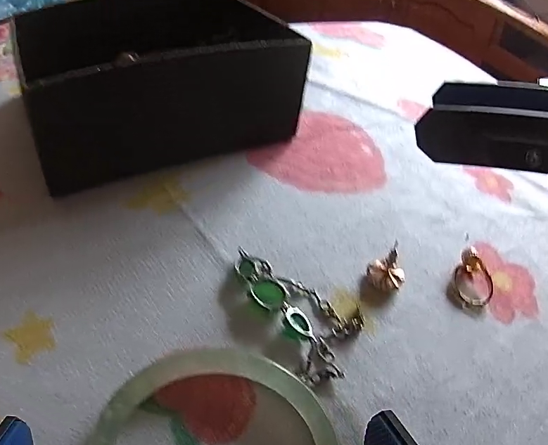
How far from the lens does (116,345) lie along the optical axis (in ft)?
0.42

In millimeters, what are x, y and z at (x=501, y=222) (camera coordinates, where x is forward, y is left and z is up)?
(211, -123, 5)

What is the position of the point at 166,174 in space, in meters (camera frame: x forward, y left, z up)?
(0.193, 0.048, 0.022)

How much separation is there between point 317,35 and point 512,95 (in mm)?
256

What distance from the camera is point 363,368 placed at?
0.14 m

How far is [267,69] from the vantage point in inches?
7.35

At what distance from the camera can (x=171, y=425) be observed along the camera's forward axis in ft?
0.37

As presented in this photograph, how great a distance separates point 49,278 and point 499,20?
1363 mm

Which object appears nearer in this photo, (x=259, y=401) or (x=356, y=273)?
(x=259, y=401)

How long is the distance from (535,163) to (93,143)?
160 mm

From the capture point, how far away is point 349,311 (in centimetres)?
15.3

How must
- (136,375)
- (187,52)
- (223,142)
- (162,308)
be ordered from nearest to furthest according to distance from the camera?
1. (136,375)
2. (162,308)
3. (187,52)
4. (223,142)

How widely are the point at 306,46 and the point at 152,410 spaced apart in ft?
0.54

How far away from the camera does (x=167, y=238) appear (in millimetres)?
165

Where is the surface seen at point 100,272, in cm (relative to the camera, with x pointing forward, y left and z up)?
(14.8, 6.3, -1.7)

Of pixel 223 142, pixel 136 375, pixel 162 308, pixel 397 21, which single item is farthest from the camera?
pixel 397 21

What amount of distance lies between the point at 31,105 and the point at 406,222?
0.16 meters

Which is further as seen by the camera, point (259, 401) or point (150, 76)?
point (150, 76)

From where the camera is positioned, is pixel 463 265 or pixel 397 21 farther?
pixel 397 21

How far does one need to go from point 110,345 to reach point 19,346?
0.03 m

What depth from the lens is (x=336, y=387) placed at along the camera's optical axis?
5.13 inches

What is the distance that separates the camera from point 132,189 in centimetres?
18.3

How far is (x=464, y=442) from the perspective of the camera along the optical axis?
4.79 inches
